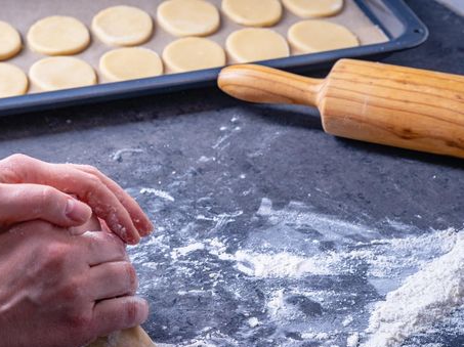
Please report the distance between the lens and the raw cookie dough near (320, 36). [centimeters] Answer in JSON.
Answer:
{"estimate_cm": 111}
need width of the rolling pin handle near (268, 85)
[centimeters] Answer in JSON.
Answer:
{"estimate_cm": 3}
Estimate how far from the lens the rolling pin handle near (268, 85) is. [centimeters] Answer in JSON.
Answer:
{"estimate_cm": 98}
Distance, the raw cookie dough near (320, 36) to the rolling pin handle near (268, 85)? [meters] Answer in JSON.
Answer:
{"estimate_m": 0.15}
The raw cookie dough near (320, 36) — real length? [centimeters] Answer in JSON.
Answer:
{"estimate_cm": 6}
